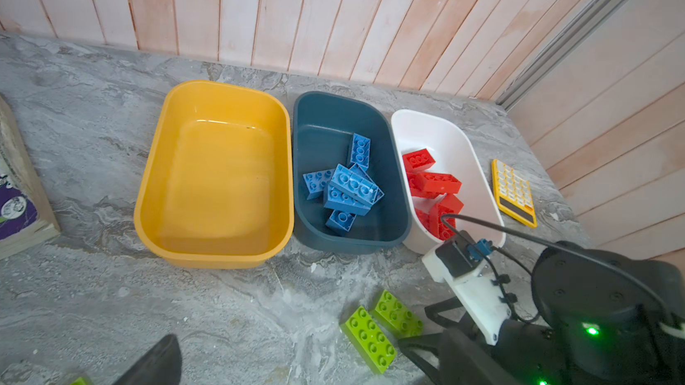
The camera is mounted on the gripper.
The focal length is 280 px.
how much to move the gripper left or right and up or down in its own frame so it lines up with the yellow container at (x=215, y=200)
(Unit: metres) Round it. The alignment correction needed for the yellow container at (x=215, y=200) in the tool frame is 0.12 m left and 0.09 m down.
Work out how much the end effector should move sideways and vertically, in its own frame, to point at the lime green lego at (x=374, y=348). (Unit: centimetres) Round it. The in-plane displacement from the gripper axis to the lime green lego at (x=374, y=348) amounts to 8 cm right and 21 cm down.
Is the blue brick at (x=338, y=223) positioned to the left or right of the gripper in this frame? Right.
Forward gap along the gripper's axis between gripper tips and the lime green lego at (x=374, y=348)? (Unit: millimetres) The lime green lego at (x=374, y=348) is 147 mm ahead.
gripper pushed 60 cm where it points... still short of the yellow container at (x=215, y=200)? No.
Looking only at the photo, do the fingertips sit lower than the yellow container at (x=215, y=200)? Yes.
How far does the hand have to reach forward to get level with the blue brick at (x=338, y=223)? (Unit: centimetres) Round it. Looks like 27 cm.
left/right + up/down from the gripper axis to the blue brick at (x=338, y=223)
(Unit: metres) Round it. The in-plane displacement from the gripper axis to the blue brick at (x=338, y=223) amounts to 0.04 m right and 0.13 m down.
